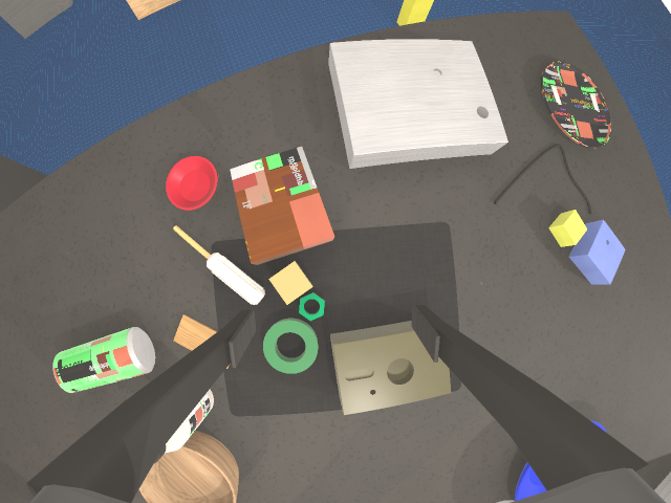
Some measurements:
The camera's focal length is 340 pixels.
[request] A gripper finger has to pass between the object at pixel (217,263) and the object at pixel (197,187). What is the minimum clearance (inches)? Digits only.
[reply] 0.8
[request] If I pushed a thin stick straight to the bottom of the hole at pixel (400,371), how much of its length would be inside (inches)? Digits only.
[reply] 0.6
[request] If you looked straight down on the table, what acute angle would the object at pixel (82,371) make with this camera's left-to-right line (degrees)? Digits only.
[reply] 20
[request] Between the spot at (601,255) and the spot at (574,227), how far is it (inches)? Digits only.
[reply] 2.3
